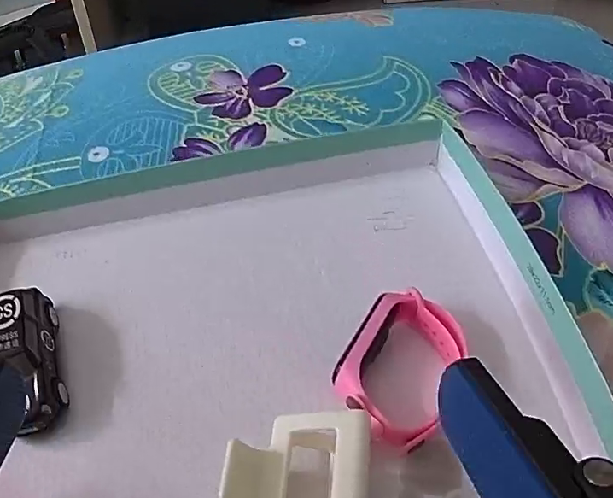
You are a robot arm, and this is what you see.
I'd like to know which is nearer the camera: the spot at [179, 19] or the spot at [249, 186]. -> the spot at [249, 186]
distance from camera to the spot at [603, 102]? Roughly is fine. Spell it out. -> thirty-three centimetres
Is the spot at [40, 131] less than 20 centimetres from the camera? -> no
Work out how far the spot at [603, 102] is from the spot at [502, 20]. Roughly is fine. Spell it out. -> thirteen centimetres
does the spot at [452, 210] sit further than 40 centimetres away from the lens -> no
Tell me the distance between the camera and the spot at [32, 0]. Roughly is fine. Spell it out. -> one hundred thirty-three centimetres
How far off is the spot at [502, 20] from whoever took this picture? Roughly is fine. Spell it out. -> forty-one centimetres
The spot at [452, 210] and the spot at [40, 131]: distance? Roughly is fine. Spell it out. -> twenty-eight centimetres
